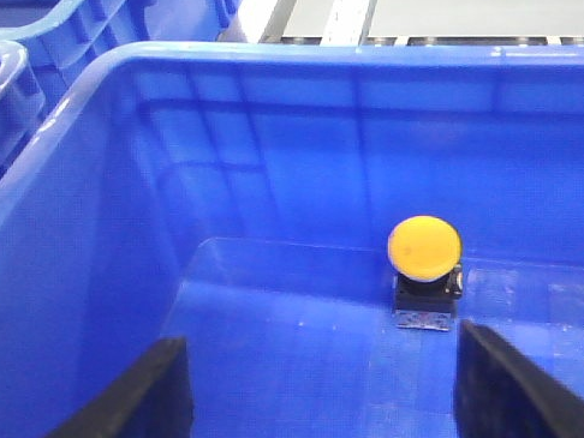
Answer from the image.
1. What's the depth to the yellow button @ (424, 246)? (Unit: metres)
0.30
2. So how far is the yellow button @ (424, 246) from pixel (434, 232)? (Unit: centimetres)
1
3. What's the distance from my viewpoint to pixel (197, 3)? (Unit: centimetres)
54
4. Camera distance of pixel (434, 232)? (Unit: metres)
0.30
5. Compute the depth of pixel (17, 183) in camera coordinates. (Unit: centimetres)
27
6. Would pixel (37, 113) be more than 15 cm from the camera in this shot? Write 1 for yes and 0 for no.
1
